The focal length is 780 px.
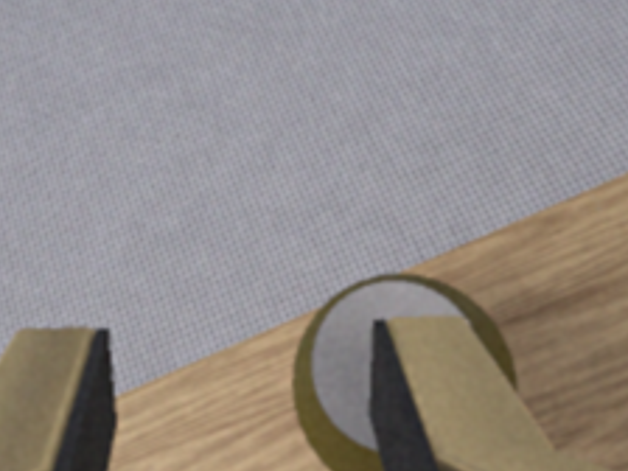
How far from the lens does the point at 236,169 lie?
127.2cm

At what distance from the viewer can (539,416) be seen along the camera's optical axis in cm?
23.5

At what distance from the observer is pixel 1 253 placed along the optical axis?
128.9 centimetres

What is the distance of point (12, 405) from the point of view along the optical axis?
0.078 meters

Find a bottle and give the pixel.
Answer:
(351, 368)

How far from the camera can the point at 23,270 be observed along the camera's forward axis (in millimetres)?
1275

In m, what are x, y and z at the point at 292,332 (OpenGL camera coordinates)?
(-0.007, -0.030, -0.251)

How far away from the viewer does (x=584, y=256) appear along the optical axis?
0.246 metres

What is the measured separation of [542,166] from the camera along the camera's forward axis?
1.205 metres

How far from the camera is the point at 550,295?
24.4 cm
